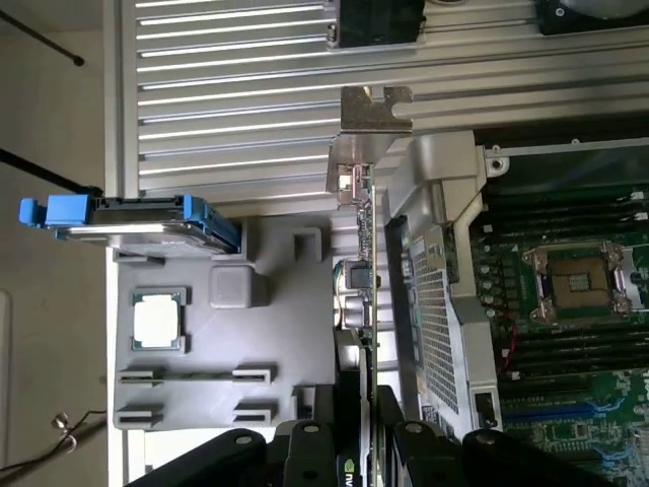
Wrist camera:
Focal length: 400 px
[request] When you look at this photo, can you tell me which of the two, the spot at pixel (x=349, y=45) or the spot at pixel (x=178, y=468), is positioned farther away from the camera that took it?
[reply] spot at pixel (x=349, y=45)
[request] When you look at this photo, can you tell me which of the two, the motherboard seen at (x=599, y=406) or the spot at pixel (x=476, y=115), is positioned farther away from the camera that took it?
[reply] spot at pixel (x=476, y=115)
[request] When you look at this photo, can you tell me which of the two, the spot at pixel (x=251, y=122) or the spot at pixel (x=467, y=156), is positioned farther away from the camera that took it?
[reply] spot at pixel (x=251, y=122)
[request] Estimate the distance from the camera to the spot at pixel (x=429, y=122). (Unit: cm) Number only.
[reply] 42.9
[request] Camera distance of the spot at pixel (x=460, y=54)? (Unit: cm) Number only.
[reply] 44.0
